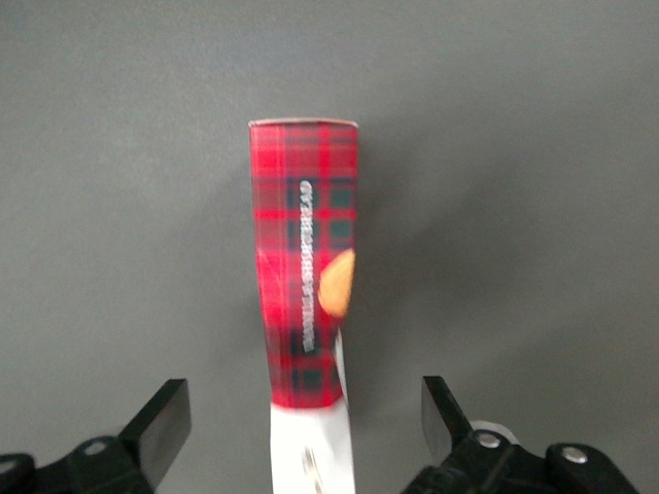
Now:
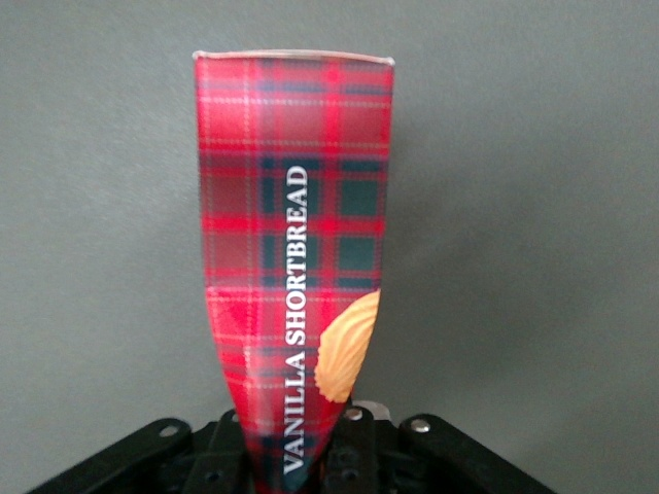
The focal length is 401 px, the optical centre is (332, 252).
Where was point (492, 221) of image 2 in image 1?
[441, 209]
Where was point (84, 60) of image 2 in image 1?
[140, 87]
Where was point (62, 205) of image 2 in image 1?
[120, 196]
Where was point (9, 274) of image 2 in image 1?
[78, 248]
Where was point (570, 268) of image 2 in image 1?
[497, 243]
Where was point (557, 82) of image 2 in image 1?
[487, 109]
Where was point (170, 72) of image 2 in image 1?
[204, 97]
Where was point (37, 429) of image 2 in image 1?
[97, 367]
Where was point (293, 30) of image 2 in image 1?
[297, 68]
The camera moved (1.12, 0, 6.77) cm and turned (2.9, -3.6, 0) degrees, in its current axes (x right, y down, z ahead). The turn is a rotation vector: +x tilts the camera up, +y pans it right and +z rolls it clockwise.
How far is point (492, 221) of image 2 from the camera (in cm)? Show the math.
In image 1: (441, 209)
Lens distortion: small
With the camera's turn undone = (441, 209) rotated by (-2.9, 3.6, 0) degrees = (468, 229)
Disparity in x = 468 - 492 = -24 px
Pixels from centre = 468 - 332 = 136 px
Depth = (focal length * move right - pixels from centre * move ahead) / disparity = (401 * 1.12 - 136 * 6.77) / (-24) = (449.12 - 920.72) / (-24) = -471.6 / (-24) = 19.7 cm
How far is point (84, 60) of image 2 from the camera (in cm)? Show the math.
In image 1: (140, 87)
Lens distortion: small
With the camera's turn undone = (140, 87) rotated by (-2.9, 3.6, 0) degrees = (173, 114)
Disparity in x = 173 - 84 = 89 px
Pixels from centre = 173 - 332 = -159 px
Depth = (focal length * move right - pixels from centre * move ahead) / disparity = (401 * 1.12 - (-159) * 6.77) / 89 = (449.12 - (-1076.43)) / 89 = 1525.55 / 89 = 17.1 cm
